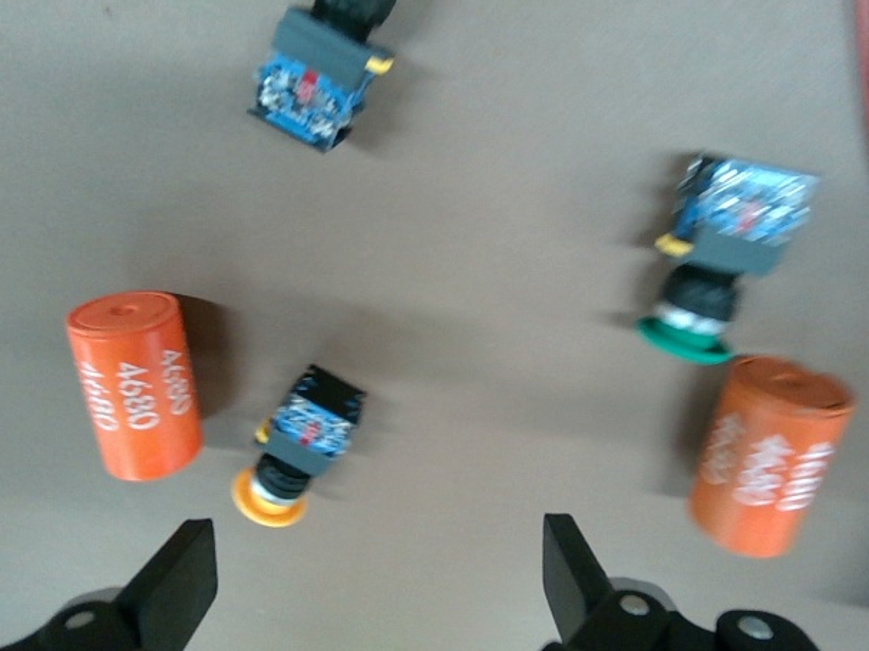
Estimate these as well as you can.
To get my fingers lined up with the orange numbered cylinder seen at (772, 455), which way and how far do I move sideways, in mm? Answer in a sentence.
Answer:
I need to move sideways to line up with the orange numbered cylinder seen at (772, 455), and the move is 157 mm right.
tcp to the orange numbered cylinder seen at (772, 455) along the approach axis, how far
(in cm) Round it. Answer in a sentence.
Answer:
Along the tool axis, the orange numbered cylinder seen at (772, 455) sits beyond the tool tip by 6 cm.
